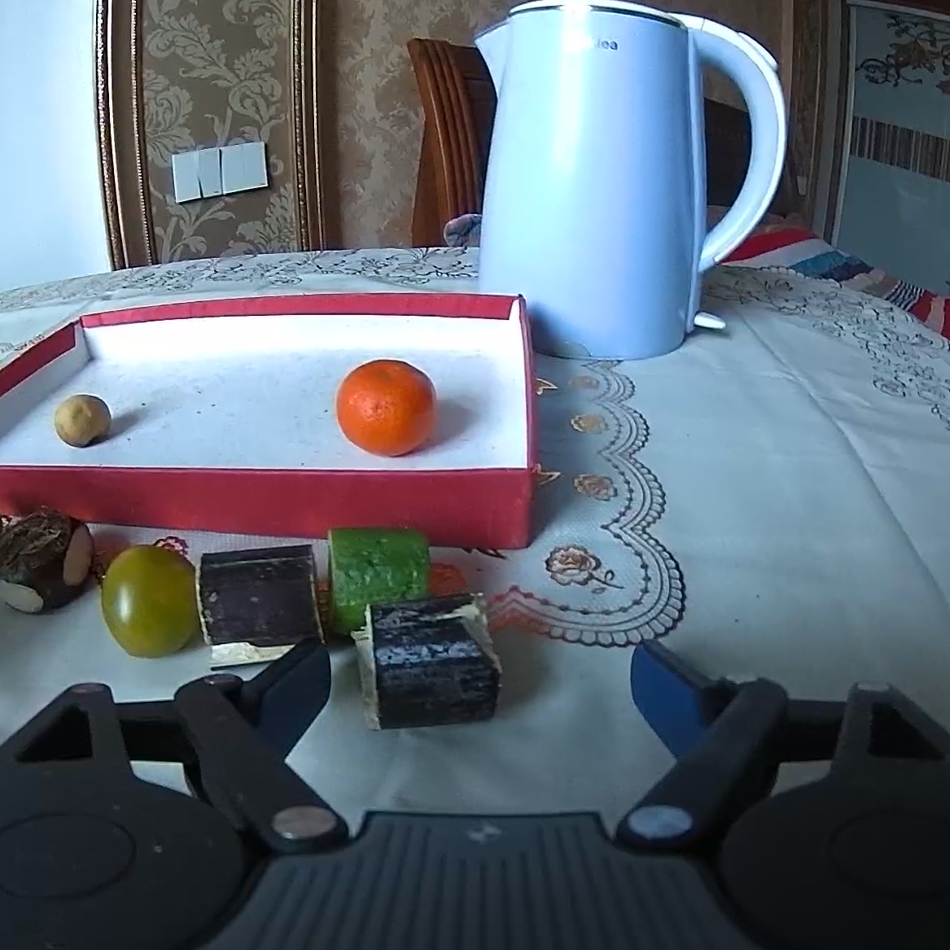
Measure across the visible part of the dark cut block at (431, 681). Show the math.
True span ≈ 3.1 cm
Edges: (422, 602), (437, 726)
Span in the image = √((437 − 422)² + (726 − 602)²) = 125 px
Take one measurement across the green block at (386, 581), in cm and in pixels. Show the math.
True span ≈ 2.7 cm
Edges: (330, 581), (428, 581)
Span in the image = 428 − 330 = 98 px
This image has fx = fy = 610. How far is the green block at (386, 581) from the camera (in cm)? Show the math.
Distance from the camera = focal length × true span ÷ span in the image = 610 × 2.7 ÷ 98 = 16.8 cm
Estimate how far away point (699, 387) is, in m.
0.33
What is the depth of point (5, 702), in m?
0.14
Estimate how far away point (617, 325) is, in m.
0.36
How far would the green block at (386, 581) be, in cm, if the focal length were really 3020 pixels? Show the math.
Distance from the camera = focal length × true span ÷ span in the image = 3020 × 2.7 ÷ 98 = 83.2 cm
